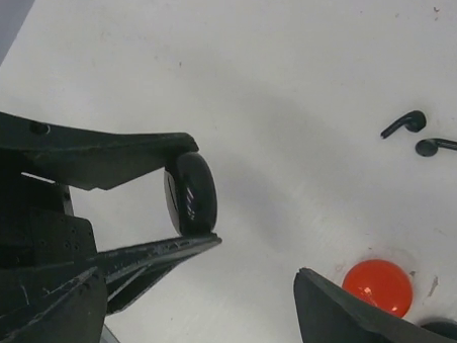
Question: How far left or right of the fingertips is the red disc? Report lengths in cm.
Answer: right: 12.8 centimetres

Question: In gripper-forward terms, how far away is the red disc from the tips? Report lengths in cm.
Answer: 7.2 centimetres

